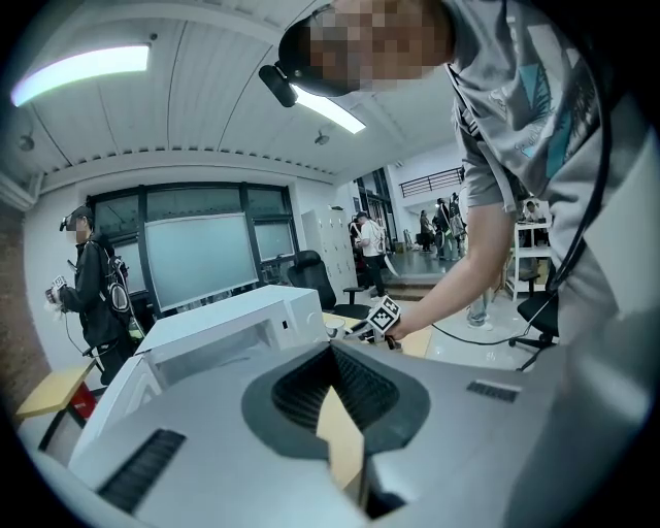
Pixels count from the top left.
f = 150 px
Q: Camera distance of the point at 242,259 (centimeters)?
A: 254.1cm
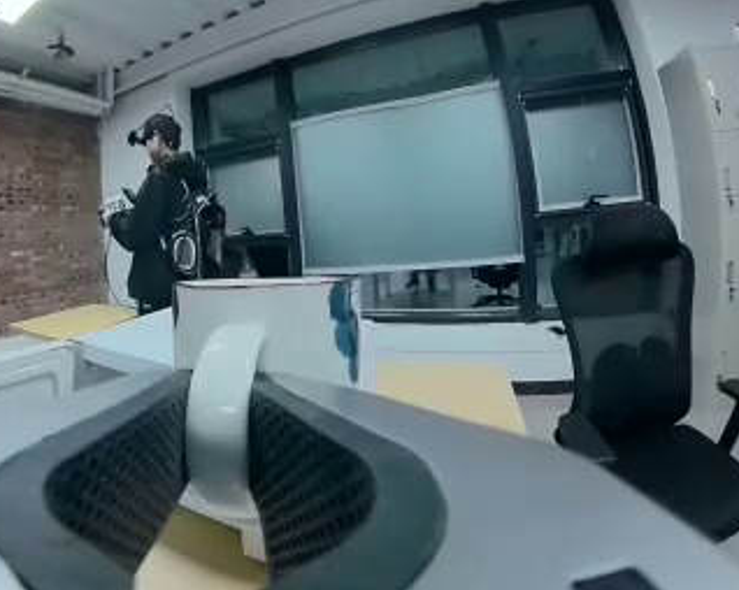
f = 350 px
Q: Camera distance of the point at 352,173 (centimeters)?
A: 273.5cm
